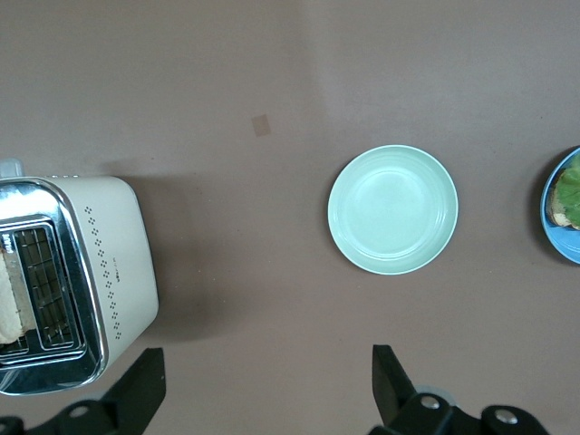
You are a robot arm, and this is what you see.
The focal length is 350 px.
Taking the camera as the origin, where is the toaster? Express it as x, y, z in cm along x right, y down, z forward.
[-24.0, 7.8, 39.1]

